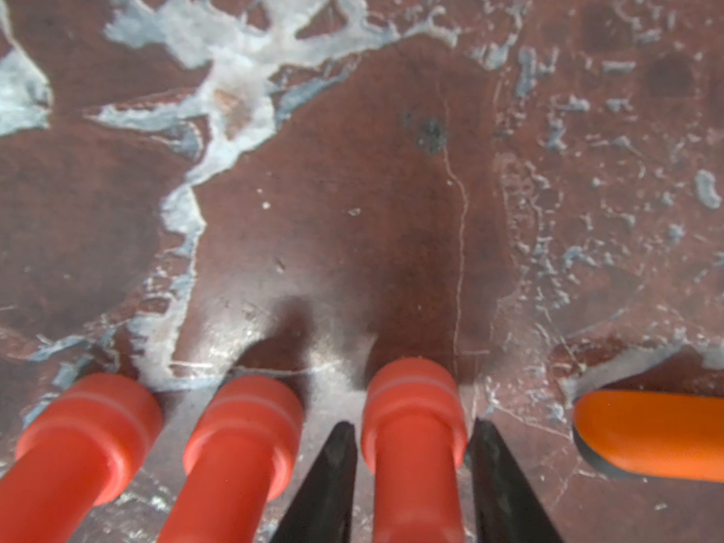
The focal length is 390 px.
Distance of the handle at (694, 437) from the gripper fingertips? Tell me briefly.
Around 0.068m, I'd say.
